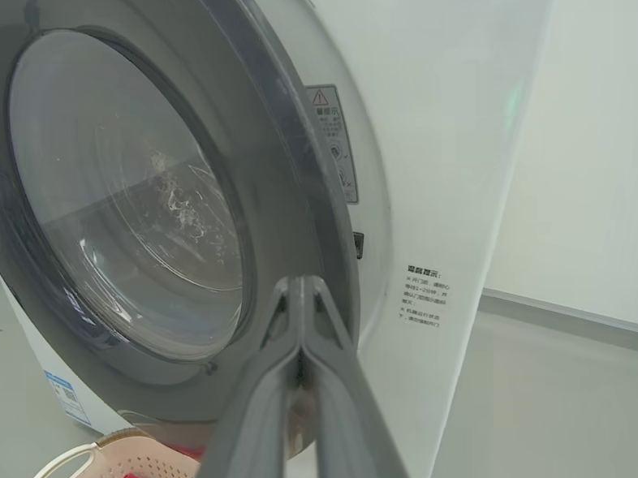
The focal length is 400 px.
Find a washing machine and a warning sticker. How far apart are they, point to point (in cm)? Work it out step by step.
Washing machine: pixel (226, 125), depth ≈ 16.9 cm
Warning sticker: pixel (323, 95), depth ≈ 22.2 cm
Difference in the image plane ≈ 5.7 cm
Depth difference = 22.2 - 16.9 = 5.3 cm
Total distance = sqrt(difference in the image plane^2 + depth difference^2) = sqrt(5.7^2 + 5.3^2) = 7.8 cm
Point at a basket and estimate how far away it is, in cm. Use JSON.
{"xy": [125, 454], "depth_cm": 49.4}
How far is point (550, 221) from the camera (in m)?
0.717
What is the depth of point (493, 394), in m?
0.690
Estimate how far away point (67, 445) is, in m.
0.618
